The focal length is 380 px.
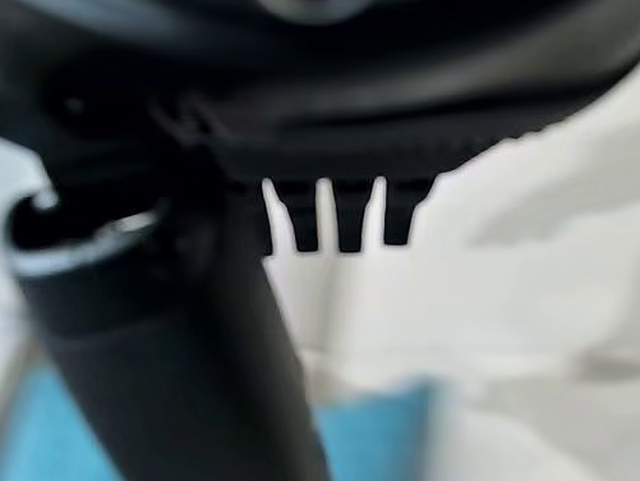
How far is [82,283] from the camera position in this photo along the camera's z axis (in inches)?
2.47

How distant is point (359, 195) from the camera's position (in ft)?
0.38

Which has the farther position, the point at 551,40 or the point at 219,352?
the point at 219,352

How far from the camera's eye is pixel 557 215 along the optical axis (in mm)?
302

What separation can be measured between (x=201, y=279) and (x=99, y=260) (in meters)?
0.02

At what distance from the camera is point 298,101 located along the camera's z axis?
0.05 metres

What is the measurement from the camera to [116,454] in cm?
7.9

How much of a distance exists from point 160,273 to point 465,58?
0.06 meters

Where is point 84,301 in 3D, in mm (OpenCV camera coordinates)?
(-37, 10, 64)

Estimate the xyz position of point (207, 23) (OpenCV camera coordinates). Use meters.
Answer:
(-0.013, -0.025, 0.046)

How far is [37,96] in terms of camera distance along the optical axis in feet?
0.18

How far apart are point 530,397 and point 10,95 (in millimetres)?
347

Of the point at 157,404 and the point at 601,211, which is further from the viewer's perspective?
the point at 601,211

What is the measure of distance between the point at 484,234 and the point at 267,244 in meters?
0.31

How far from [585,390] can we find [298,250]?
24.3 cm

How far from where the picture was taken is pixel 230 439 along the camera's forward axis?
0.08 metres

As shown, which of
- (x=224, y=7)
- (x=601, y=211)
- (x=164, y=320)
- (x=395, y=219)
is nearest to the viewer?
(x=224, y=7)

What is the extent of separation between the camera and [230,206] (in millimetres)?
76

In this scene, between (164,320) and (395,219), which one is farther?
(395,219)

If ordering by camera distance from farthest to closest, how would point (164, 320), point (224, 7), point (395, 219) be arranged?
point (395, 219) → point (164, 320) → point (224, 7)

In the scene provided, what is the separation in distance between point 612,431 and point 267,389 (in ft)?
0.87

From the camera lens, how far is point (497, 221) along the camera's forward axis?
0.36 metres

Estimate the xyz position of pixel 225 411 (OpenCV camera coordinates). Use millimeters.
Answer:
(-19, 35, 80)
